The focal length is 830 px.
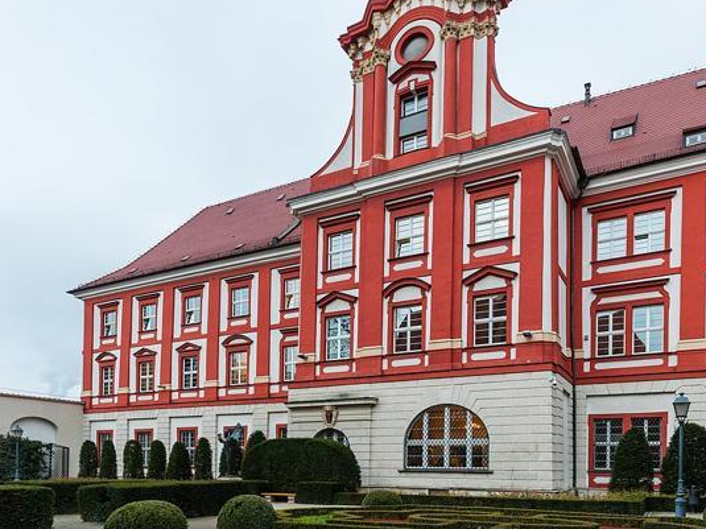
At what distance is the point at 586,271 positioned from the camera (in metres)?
29.1

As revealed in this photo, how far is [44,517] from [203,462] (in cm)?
1852

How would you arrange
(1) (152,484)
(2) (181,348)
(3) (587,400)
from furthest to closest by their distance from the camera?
(2) (181,348) > (3) (587,400) > (1) (152,484)

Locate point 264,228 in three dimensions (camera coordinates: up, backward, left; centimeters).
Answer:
(179, -4203, 442)

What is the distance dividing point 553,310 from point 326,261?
973 centimetres

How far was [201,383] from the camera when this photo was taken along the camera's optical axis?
4201 centimetres

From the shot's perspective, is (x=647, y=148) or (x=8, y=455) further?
(x=8, y=455)

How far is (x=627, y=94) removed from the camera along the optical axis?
111 feet

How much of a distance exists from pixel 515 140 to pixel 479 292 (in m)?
5.16

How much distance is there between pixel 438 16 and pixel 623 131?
8237 mm

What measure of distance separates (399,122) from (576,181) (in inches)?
269

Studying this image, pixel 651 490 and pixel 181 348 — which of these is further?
pixel 181 348

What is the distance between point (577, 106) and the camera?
35684mm

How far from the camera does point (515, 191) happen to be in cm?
2741

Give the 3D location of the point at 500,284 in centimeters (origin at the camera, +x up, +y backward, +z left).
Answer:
(-65, -2729, -488)

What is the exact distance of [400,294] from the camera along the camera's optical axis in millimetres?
29664

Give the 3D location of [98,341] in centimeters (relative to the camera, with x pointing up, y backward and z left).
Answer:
(-431, -4777, 1434)

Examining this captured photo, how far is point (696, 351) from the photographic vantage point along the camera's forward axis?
26.4 meters

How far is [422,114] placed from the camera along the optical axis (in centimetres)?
3023

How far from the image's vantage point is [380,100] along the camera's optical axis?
31.2 m

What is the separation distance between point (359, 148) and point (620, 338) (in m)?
11.9

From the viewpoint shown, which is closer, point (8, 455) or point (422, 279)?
point (422, 279)

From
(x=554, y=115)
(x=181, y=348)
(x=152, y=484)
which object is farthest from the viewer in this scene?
(x=181, y=348)
